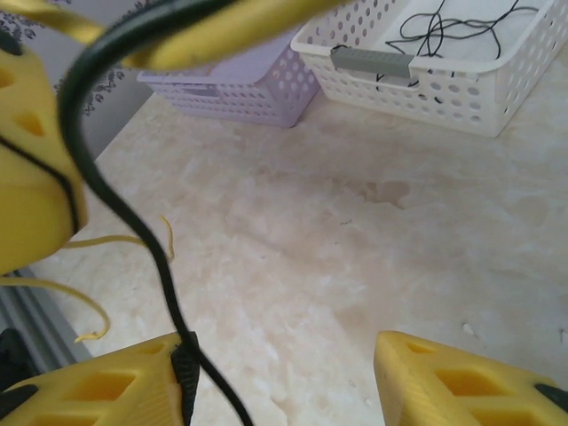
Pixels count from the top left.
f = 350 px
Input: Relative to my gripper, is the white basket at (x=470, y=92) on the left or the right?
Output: Right.
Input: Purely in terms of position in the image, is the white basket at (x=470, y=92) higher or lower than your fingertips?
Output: Higher.
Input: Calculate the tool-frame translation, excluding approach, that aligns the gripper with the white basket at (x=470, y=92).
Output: 13.7 centimetres to the right and 4.4 centimetres up.
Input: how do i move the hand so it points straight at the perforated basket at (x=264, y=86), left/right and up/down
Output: 1.9 centimetres to the left and 3.8 centimetres up.
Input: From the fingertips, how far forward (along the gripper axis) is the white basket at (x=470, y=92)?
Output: Approx. 19.9 centimetres.
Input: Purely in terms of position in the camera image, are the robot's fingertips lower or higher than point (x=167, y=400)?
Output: Higher.
